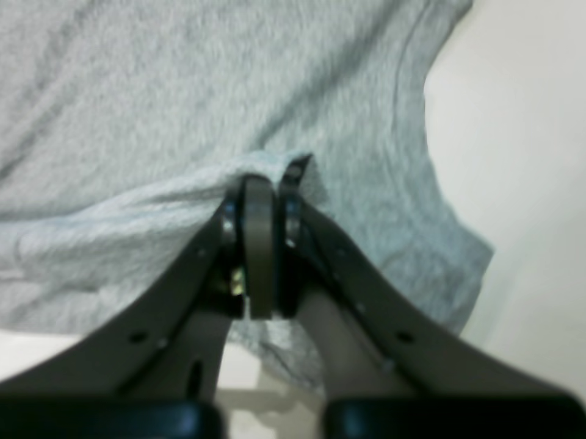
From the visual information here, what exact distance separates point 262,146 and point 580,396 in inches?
9.18

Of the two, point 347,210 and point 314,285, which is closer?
point 314,285

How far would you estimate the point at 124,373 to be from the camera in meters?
0.05

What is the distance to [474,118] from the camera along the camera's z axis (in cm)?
20.2

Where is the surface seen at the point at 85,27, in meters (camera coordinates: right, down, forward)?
(-0.147, -0.137, 0.236)

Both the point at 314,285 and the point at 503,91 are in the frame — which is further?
the point at 503,91

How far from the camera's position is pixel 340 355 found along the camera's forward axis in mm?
74

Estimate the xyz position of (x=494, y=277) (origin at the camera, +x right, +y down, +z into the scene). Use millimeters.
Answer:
(117, 34, 194)

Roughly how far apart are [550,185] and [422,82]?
9.7 cm

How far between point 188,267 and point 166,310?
16 mm

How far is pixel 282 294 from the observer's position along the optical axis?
0.10 metres

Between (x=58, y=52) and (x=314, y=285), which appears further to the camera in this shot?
(x=58, y=52)

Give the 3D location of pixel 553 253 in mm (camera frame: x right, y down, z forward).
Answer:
(150, 20, 192)

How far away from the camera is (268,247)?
93 mm

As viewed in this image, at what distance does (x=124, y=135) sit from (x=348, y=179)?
0.15m

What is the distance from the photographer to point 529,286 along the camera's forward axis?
0.19 m

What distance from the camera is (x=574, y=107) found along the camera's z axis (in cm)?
19.6

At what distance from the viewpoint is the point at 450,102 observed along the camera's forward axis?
204 millimetres

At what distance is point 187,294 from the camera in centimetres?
7.0

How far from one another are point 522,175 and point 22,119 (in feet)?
1.09

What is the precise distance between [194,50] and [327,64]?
0.09m
